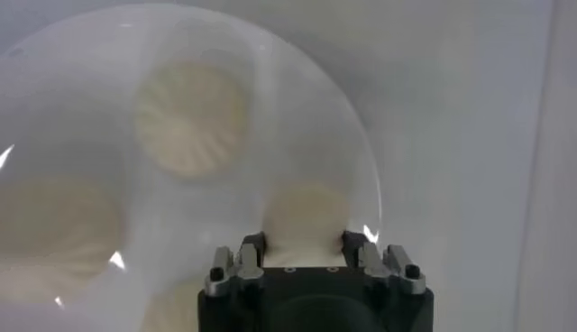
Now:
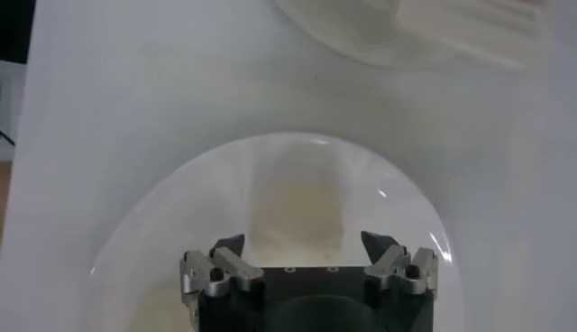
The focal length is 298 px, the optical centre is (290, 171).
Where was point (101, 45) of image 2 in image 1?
out of view
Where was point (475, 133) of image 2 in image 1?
[402, 37]
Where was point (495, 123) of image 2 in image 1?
[424, 29]
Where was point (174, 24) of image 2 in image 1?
out of view
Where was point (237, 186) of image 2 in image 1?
[119, 67]
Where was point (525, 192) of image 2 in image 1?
[454, 105]
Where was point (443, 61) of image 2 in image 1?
out of view
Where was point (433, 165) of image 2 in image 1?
[355, 68]
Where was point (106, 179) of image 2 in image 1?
out of view
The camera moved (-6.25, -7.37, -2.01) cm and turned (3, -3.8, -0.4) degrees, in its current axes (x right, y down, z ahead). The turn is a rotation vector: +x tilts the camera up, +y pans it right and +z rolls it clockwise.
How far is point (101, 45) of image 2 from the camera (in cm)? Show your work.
Match in image 1: out of view, so can't triangulate
Depth ≈ 22.5 cm
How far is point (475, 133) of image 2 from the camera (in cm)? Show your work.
Match in image 1: (402, 37)
Lens distortion: small
Corrected for the turn = (402, 37) rotated by (-3, 3.8, 0.4) degrees = (423, 53)
Shift in y = 53 - 133 = -80 px
Pixels from centre = 53 - 171 = -118 px
Depth = (focal length * move down - pixels from centre * move ahead) / shift = (298 * (-7.37) - (-118) * (-2.01)) / (-80) = (-2196.26 - 237.18) / (-80) = -2433.44 / (-80) = 30.4 cm
